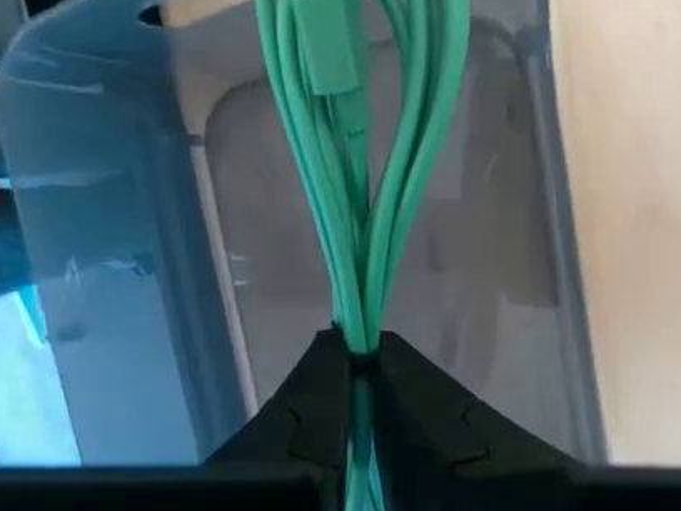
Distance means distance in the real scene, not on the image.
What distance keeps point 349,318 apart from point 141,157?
0.137 m

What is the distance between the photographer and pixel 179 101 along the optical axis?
21.2cm

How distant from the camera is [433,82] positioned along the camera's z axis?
95 millimetres

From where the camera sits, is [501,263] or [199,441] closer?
[501,263]

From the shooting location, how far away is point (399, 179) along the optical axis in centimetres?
9.4

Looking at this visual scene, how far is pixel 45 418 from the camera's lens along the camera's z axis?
154.2 cm

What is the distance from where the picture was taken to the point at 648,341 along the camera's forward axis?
0.552 ft

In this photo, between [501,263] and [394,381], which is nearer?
[394,381]

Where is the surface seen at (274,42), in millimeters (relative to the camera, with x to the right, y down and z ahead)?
(-11, -36, 92)

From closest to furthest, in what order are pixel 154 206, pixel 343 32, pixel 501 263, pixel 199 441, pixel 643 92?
pixel 343 32 → pixel 643 92 → pixel 501 263 → pixel 154 206 → pixel 199 441

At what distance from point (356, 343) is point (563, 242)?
10.4 cm

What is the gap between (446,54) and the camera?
0.309 ft

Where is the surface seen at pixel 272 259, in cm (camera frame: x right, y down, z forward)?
(-2.7, 0.2, 21.4)

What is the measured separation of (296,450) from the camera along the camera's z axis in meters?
0.061

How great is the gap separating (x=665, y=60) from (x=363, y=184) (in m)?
0.112

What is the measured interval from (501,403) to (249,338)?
3.98 inches

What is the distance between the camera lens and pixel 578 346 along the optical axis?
0.176 meters

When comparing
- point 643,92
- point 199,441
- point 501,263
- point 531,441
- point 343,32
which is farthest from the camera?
point 199,441

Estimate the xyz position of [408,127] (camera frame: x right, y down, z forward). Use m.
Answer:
(0.011, -0.022, 0.093)

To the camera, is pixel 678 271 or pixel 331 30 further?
pixel 678 271

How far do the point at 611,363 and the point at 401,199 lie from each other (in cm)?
11.6

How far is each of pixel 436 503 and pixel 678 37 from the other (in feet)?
0.484

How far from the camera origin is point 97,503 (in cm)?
3.3
